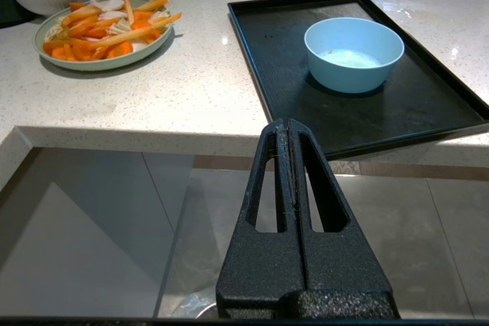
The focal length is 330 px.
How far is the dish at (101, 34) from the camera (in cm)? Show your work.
Real span ~ 18.7 cm
Opposite edges: (34, 43), (171, 26)
Span in pixels = sqrt((171 - 34)**2 + (43 - 26)**2) = 138 px
Distance from the camera = focal length * real span / span in pixels = 330 * 18.7 / 138 = 44.7 cm
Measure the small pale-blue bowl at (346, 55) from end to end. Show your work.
Real span ~ 11.5 cm
Opposite edges: (308, 55), (402, 55)
Span in pixels = 402 - 308 = 94 px
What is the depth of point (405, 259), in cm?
112.4
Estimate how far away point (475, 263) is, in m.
1.112
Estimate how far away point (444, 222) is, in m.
1.218
